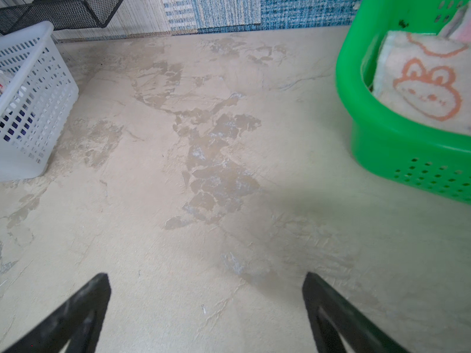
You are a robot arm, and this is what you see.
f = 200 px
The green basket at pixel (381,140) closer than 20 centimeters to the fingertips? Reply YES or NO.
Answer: YES
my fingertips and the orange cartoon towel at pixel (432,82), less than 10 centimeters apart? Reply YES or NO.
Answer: NO
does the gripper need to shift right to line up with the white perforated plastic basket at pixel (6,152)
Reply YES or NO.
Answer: NO
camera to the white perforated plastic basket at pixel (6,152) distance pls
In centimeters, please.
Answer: 26.8
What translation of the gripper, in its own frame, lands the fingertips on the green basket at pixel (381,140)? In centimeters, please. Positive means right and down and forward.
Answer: [11.1, -4.9, 5.7]
